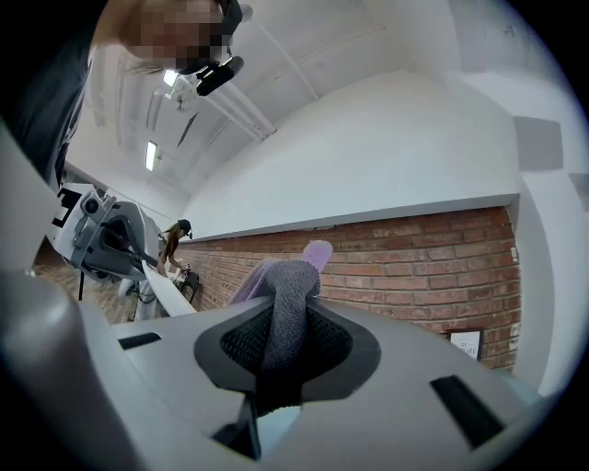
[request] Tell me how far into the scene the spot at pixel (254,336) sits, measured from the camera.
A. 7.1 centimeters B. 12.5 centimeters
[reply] A
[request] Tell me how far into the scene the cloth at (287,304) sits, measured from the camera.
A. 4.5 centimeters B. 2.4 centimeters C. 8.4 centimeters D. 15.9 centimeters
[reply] C
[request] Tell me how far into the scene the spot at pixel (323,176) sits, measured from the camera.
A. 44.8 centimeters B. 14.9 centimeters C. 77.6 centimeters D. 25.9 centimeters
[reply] C
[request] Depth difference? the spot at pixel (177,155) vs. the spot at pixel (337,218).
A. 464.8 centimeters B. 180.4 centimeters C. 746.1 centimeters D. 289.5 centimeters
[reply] B
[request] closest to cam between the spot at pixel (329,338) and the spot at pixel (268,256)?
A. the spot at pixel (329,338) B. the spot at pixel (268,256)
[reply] A
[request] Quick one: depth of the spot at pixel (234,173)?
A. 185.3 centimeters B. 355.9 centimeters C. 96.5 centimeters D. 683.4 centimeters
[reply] A
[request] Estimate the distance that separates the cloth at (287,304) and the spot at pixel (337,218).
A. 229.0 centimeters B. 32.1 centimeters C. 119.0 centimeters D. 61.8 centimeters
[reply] D
